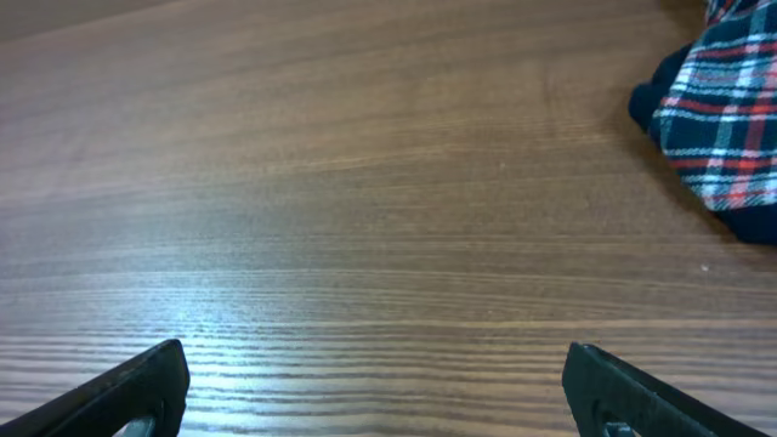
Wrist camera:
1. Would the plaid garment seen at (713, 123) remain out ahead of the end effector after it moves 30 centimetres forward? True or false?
False.
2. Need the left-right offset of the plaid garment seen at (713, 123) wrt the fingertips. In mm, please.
Right 177 millimetres.
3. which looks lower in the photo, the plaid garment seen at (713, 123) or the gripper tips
The gripper tips.
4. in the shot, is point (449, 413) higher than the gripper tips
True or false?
False.
